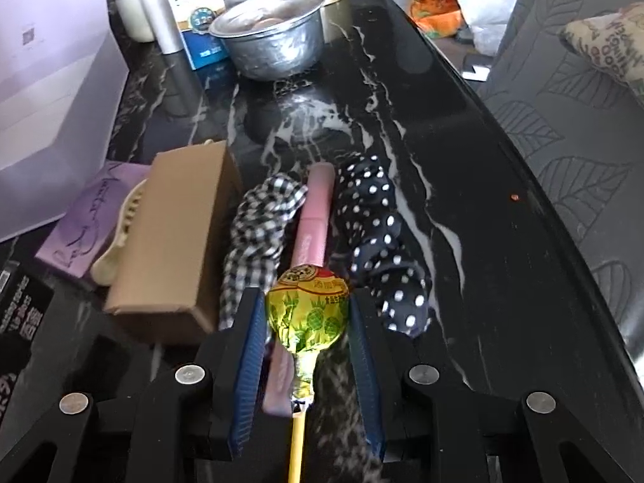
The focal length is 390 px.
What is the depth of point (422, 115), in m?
0.252
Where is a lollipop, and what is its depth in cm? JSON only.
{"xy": [309, 316], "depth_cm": 10.5}
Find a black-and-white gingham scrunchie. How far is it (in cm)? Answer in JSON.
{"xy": [261, 233], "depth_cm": 16.7}
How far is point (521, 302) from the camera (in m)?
0.153
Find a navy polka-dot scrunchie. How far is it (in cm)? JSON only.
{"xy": [379, 246], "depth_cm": 16.2}
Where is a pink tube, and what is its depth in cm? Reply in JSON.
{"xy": [315, 220], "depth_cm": 18.5}
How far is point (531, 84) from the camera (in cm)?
37.2
